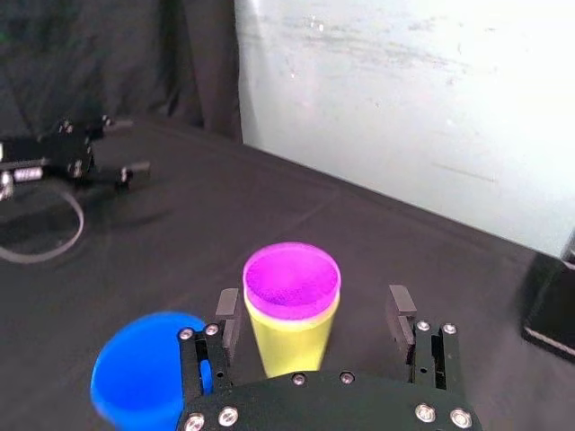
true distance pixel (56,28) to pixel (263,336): 74.3cm
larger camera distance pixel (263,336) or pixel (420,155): pixel (420,155)
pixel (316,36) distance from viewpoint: 78.4cm
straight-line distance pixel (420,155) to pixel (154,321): 65.3cm
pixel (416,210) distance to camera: 47.4cm
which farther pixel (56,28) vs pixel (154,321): pixel (56,28)
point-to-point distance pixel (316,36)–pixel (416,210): 51.7cm
